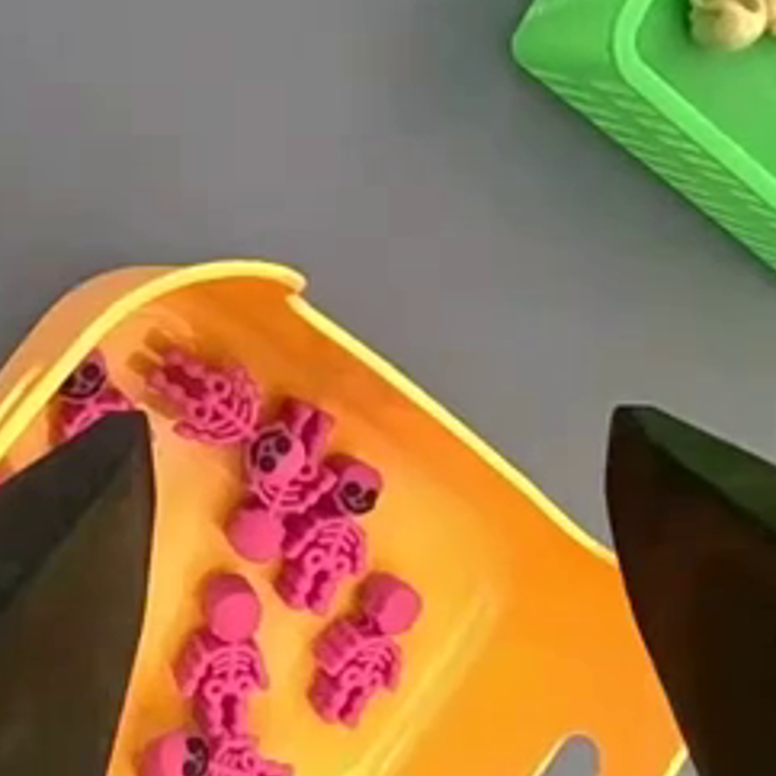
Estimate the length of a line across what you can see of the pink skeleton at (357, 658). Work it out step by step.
Real span ≈ 3.4 cm
Opposite edges: (339, 720), (383, 576)
Span in the image = √((383 - 339)² + (720 - 576)²) = 151 px
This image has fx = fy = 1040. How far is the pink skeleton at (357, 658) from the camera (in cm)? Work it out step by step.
Depth = focal length · real span / span in the image = 1040 · 3.4 / 151 = 23.4 cm
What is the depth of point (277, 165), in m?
0.214
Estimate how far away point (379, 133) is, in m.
0.222
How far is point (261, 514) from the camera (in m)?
0.213
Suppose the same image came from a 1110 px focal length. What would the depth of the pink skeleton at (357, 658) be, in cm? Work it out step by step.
Depth = focal length · real span / span in the image = 1110 · 3.4 / 151 = 25.0 cm
